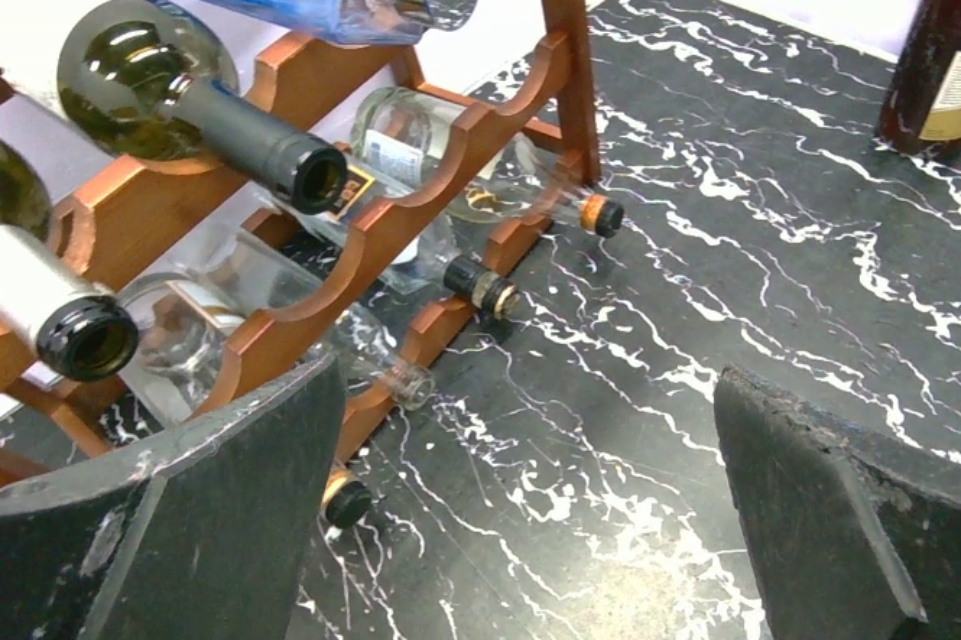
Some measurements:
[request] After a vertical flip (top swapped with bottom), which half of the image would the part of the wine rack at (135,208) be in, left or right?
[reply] left
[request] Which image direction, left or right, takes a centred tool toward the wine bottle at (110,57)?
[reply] left
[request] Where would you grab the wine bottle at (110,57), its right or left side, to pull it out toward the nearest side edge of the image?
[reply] left
